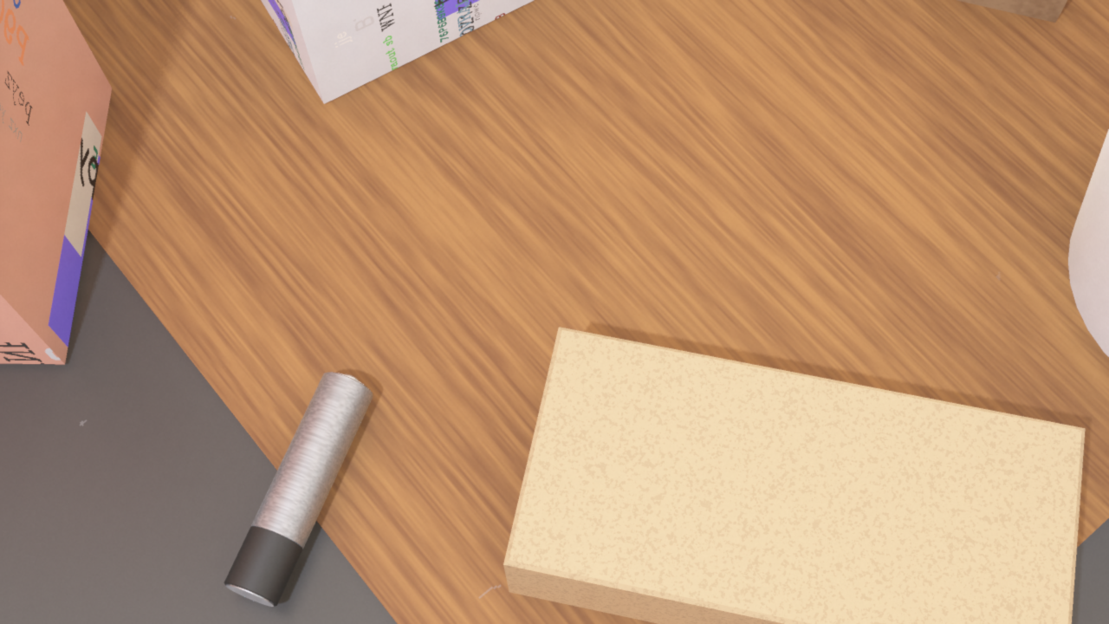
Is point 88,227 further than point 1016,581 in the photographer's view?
Yes

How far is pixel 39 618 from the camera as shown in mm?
261

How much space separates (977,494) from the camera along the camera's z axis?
9.54 inches

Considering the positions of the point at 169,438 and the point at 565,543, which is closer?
the point at 565,543

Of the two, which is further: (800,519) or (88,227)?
(88,227)

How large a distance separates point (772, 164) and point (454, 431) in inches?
3.46

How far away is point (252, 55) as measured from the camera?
1.011 ft

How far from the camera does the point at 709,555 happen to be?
0.783 feet

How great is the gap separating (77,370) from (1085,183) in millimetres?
210

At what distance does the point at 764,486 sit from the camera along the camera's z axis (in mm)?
243

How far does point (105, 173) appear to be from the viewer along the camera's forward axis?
0.975 feet

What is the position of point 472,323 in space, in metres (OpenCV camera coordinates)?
(-0.016, 0.002, 0.282)

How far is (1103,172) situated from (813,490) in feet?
0.256

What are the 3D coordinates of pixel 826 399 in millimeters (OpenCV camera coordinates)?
(48, 15, 250)

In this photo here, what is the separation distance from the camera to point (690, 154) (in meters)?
0.297

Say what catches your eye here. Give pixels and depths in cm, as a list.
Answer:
- battery (299, 489): 25.8 cm

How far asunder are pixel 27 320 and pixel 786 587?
0.146m

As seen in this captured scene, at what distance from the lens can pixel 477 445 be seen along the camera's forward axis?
272 millimetres
